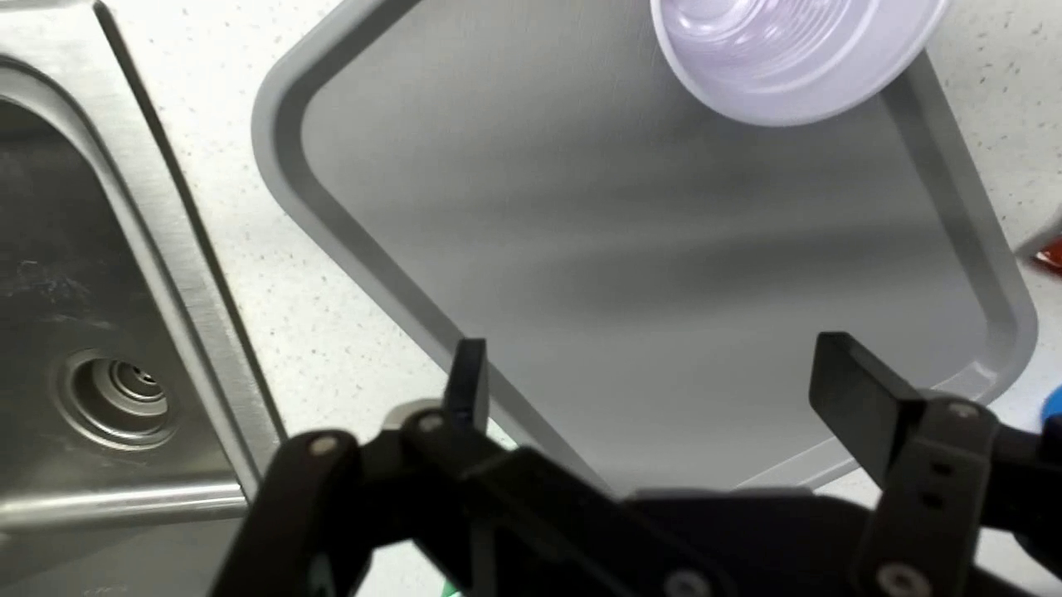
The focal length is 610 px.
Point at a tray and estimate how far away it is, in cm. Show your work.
Position in the image: (558, 216)
Edge pixels: (323, 247), (1008, 247)
Span in pixels = 1008 - 323 = 685 px
Real span ≈ 38.1 cm
Distance from the camera = focal length * real span / span in pixels = 610 * 38.1 / 685 = 33.9 cm
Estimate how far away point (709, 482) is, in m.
0.436
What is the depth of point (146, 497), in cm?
59.1
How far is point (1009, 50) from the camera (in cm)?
30.4
